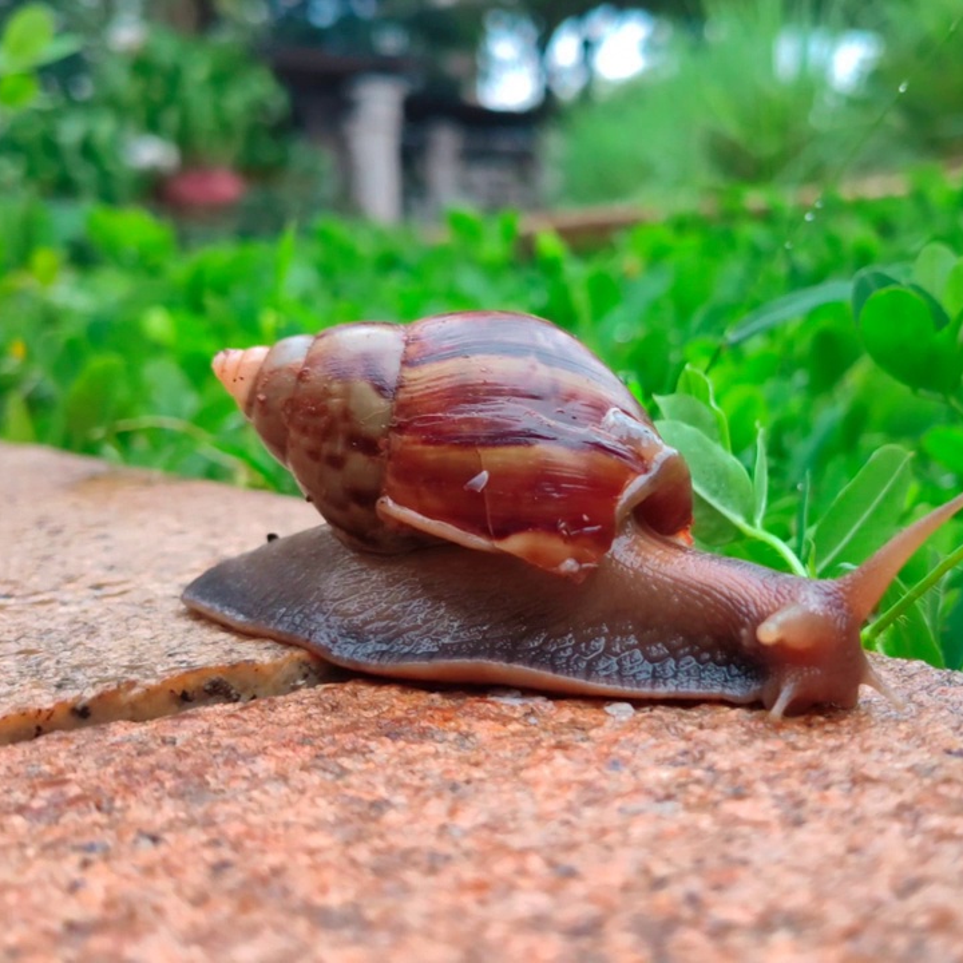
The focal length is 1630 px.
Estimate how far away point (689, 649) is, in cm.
24.0
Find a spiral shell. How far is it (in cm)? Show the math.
Position in the image: (463, 436)
Endpoints: (217, 373), (689, 487)
Apparent size = √((689 - 217)² + (487 - 373)²) = 486 px
Actual size ≈ 7.4 cm
Depth = focal length × actual size / apparent size = 1630 × 7.4 / 486 = 24.8 cm
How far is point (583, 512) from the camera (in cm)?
24.1
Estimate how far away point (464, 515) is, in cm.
24.6
